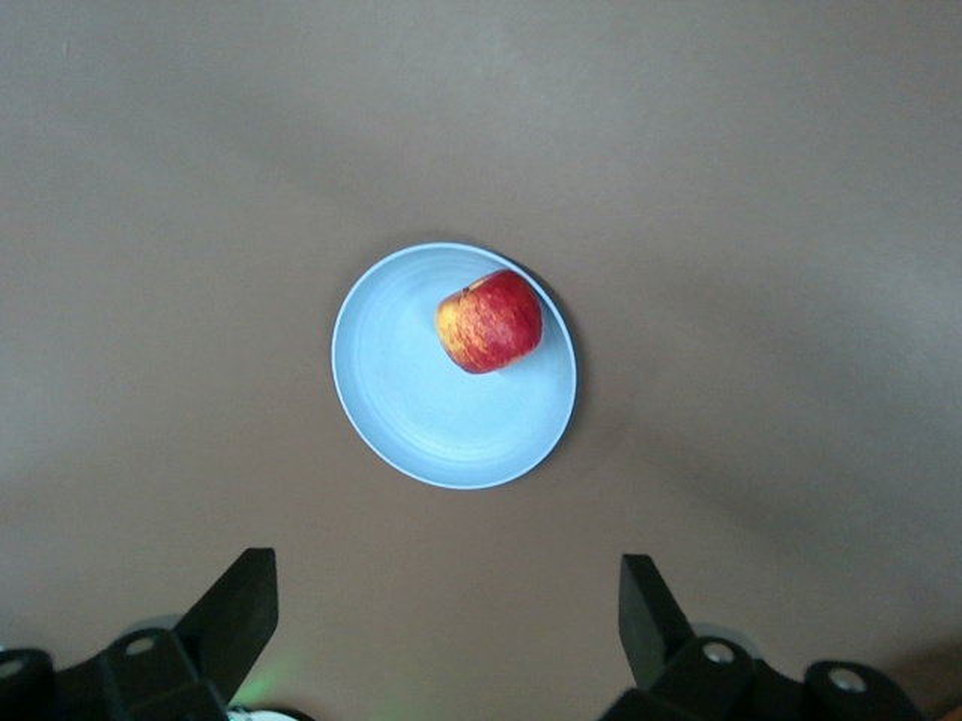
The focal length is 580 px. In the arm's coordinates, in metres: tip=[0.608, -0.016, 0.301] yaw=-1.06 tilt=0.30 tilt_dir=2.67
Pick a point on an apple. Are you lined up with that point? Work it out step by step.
Apple: at (489, 322)
Going straight down, the gripper lands at: (568, 354)
Offset right in the picture ≈ -0.045 m
Offset up in the picture ≈ 0.033 m
Picture right, in the arm's axes = (cos(yaw), sin(yaw)) = (cos(-1.06), sin(-1.06)) = (0.489, -0.872)
Picture up, in the arm's axes = (-sin(yaw), cos(yaw)) = (0.872, 0.489)
Move = offset right * picture right + offset up * picture up = -0.045 * (0.489, -0.872) + 0.033 * (0.872, 0.489) = (0.007, 0.055) m
New position = tip + move = (0.608, -0.016) + (0.007, 0.055) = (0.615, 0.039) m
Distance to move = sqrt(0.007^2 + 0.055^2) = 0.055 m
Lined up (within 0.02 m)? 0.055 >= 0.02, so no
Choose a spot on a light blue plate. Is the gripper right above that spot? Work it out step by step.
Light blue plate: at (448, 427)
Going straight down, the gripper lands at: (568, 354)
Offset right in the picture ≈ -0.100 m
Offset up in the picture ≈ -0.069 m
Picture right, in the arm's axes = (cos(yaw), sin(yaw)) = (cos(-1.06), sin(-1.06)) = (0.489, -0.872)
Picture up, in the arm's axes = (-sin(yaw), cos(yaw)) = (0.872, 0.489)
Move = offset right * picture right + offset up * picture up = -0.100 * (0.489, -0.872) + (-0.069) * (0.872, 0.489) = (-0.109, 0.053) m
New position = tip + move = (0.608, -0.016) + (-0.109, 0.053) = (0.499, 0.037) m
Distance to move = sqrt((-0.109)^2 + 0.053^2) = 0.121 m
Lined up (within 0.02 m)? 0.121 >= 0.02, so no
